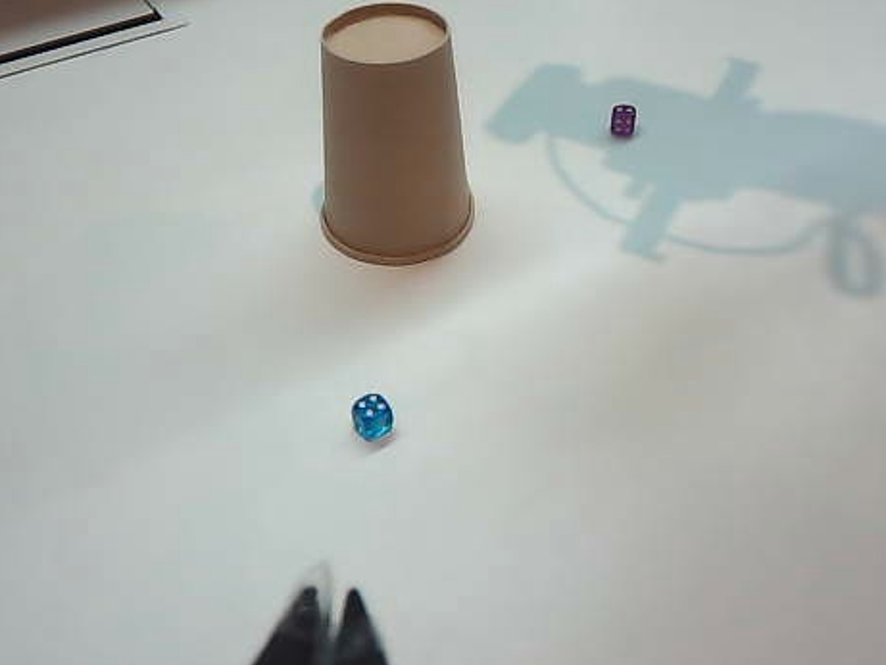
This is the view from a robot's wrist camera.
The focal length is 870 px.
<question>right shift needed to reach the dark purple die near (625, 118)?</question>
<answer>yes</answer>
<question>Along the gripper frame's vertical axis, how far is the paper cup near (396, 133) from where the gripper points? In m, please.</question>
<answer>down by 0.040m</answer>
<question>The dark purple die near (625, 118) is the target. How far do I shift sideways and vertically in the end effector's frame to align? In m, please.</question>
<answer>right by 0.116m and down by 0.068m</answer>
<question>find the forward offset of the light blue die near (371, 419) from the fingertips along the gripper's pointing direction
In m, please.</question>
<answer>about 0.182m</answer>
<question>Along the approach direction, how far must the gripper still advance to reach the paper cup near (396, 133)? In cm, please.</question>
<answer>about 26.9cm</answer>
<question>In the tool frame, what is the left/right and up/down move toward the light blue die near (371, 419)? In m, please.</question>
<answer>left by 0.007m and down by 0.117m</answer>
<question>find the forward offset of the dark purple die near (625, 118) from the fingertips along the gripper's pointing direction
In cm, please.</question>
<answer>about 36.9cm</answer>
